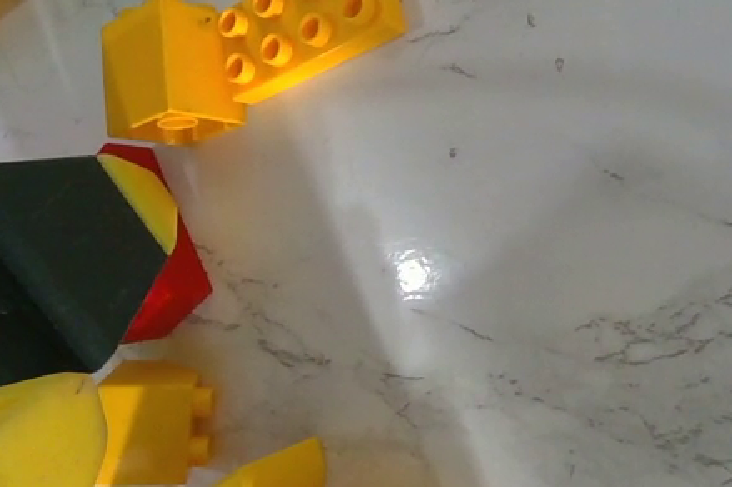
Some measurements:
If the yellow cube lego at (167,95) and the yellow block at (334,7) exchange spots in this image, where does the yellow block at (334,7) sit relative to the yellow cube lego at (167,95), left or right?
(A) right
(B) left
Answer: B
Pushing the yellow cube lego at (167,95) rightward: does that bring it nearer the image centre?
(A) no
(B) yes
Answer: B
